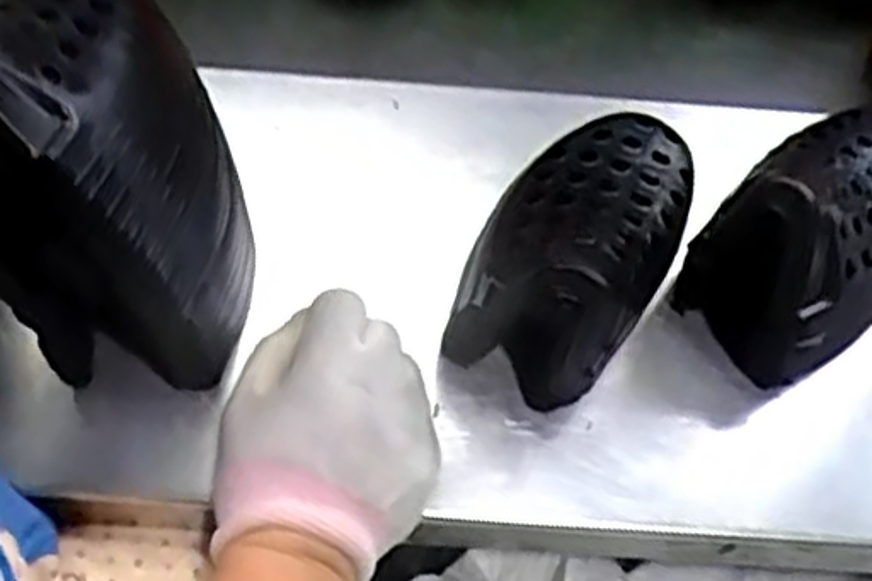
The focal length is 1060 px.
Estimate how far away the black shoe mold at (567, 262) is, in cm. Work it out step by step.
Edges: (676, 132), (524, 401)
True size ≈ 13.9 cm
Size in the image = √((676 − 524)² + (401 − 132)²) = 309 px
Depth = focal length × true size / size in the image = 1060 × 13.9 / 309 = 47.7 cm
